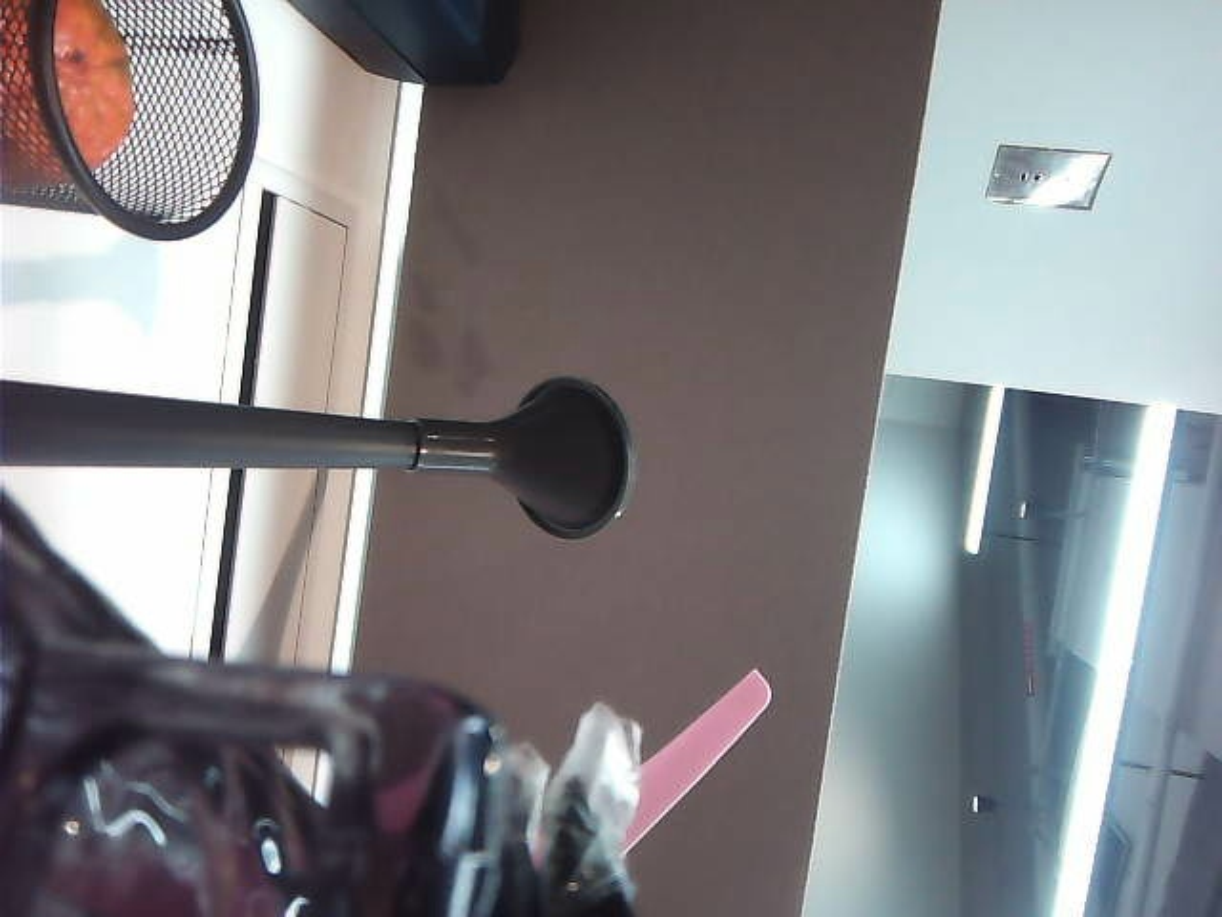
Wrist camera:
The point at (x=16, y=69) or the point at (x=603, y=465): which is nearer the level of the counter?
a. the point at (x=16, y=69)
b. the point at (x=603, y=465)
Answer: a.
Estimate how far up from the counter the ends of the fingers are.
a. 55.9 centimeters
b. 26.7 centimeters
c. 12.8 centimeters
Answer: b.
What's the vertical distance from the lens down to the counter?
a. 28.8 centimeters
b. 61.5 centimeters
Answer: a.
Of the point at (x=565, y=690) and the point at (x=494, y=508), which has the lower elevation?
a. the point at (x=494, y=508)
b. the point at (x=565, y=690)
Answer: a.
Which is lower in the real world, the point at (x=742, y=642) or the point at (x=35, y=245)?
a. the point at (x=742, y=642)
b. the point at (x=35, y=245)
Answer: b.
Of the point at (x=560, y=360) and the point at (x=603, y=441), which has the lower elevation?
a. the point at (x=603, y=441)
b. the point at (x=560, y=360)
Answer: b.
